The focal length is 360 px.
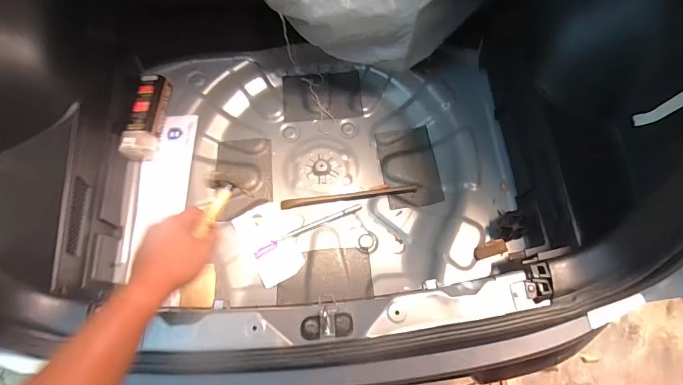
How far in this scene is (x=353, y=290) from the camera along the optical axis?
87.4 centimetres

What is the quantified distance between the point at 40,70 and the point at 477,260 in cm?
101.3

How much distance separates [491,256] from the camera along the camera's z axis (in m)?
0.83

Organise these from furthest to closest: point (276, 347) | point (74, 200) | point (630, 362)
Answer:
point (630, 362), point (74, 200), point (276, 347)

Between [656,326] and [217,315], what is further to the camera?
[656,326]

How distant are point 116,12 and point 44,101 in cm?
25.6

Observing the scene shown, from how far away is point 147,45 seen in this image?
0.92m

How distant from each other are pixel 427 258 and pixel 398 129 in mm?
361

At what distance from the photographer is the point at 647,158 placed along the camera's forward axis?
66.9 cm

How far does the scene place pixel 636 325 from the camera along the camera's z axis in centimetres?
121.0

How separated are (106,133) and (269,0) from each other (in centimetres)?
47.5

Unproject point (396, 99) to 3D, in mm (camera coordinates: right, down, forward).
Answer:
(157, -265, 1038)

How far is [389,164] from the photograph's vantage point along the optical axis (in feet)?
3.32

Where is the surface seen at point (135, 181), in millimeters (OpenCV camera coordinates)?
(-501, -26, 902)

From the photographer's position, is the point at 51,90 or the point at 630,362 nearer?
the point at 51,90

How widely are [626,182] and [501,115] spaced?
0.32 m

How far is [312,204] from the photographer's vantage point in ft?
3.15

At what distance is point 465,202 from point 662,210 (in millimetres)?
394

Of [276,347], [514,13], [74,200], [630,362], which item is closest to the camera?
[276,347]

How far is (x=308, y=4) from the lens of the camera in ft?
2.49

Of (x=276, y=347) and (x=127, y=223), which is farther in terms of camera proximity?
(x=127, y=223)

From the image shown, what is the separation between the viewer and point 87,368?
34.0cm

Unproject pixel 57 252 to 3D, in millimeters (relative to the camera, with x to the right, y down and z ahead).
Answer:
(-532, 112, 696)
